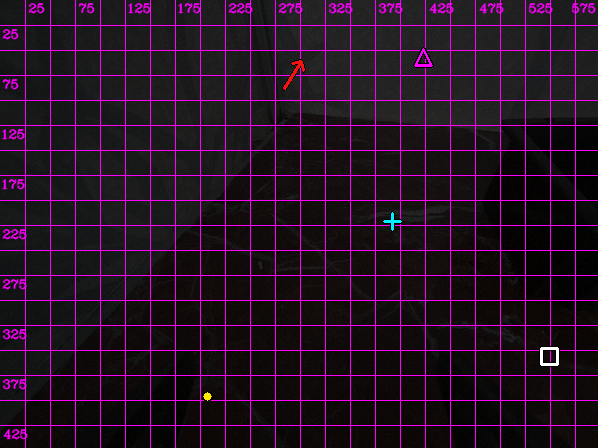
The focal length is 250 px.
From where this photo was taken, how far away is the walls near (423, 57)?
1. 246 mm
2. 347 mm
2. 347 mm
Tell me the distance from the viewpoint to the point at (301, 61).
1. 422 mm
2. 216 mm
1. 422 mm
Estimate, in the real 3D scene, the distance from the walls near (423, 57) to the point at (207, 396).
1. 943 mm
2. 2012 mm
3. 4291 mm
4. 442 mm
4. 442 mm
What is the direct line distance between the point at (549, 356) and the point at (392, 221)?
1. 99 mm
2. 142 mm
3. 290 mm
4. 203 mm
2. 142 mm
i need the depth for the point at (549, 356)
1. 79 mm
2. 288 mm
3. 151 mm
3. 151 mm
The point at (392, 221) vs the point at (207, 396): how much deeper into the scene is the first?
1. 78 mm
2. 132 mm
1. 78 mm
